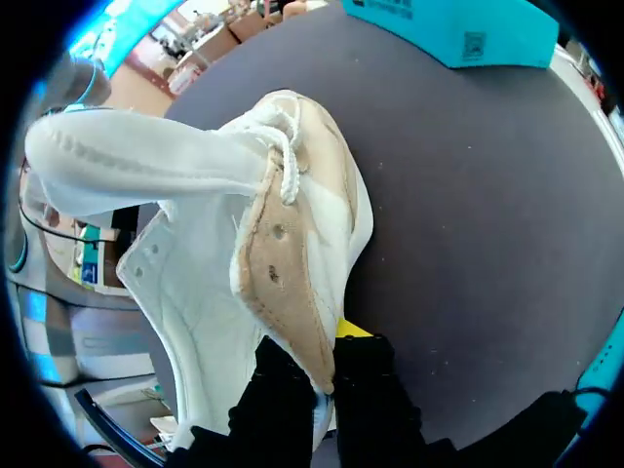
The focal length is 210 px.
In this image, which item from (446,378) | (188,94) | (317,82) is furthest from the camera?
(188,94)

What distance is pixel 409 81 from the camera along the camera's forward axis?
167 mm

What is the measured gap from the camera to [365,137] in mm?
171

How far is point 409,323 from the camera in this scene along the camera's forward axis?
131 millimetres

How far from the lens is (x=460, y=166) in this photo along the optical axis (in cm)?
13.7

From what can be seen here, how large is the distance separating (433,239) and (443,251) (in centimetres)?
1.1

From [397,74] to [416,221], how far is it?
185mm

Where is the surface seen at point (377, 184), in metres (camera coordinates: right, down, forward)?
(0.042, -0.045, 0.159)

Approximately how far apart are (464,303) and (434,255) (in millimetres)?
44

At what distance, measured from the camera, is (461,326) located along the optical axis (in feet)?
0.382

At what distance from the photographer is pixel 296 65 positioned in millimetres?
238

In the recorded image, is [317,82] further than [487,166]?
Yes

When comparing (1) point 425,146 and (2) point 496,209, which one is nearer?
(2) point 496,209

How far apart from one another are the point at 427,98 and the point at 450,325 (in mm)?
211

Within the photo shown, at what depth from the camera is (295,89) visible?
0.221m

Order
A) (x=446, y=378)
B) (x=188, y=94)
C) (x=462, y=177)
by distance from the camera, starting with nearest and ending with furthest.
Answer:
(x=446, y=378) < (x=462, y=177) < (x=188, y=94)

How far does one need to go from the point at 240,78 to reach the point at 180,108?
0.907 ft

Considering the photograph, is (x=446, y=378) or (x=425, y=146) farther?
(x=425, y=146)

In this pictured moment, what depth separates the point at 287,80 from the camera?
0.234 meters

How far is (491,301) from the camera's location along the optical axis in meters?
0.111

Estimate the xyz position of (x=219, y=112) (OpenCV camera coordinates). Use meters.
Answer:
(-0.189, -0.228, 0.280)

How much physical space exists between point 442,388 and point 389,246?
12.5 centimetres

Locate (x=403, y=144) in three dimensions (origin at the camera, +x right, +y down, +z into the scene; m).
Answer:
(0.068, -0.083, 0.157)
